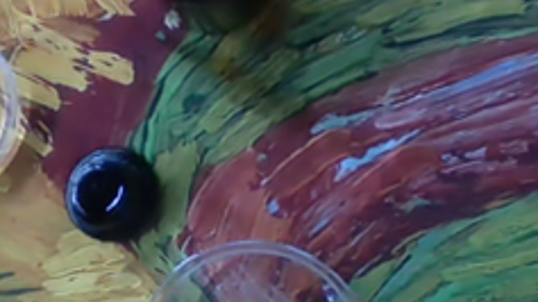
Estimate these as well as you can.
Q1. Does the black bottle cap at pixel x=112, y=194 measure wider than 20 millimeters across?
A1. yes

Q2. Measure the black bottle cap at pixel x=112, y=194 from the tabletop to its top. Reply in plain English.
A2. I'd say 20 millimeters.

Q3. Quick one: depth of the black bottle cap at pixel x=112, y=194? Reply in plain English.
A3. About 470 millimeters.

